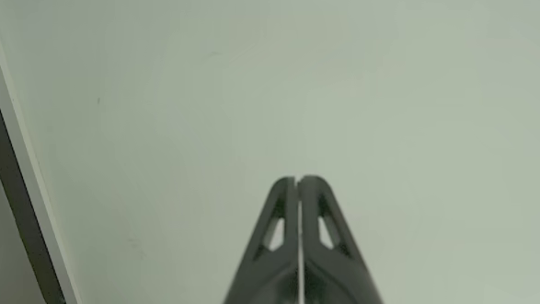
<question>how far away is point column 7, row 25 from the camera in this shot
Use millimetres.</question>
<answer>640</answer>
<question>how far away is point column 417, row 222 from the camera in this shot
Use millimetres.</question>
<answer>761</answer>
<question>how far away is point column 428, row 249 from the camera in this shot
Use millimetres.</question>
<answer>787</answer>
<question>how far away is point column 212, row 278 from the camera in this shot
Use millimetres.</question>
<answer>852</answer>
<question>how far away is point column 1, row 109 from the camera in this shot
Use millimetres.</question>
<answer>693</answer>
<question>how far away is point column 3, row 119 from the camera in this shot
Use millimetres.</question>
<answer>702</answer>
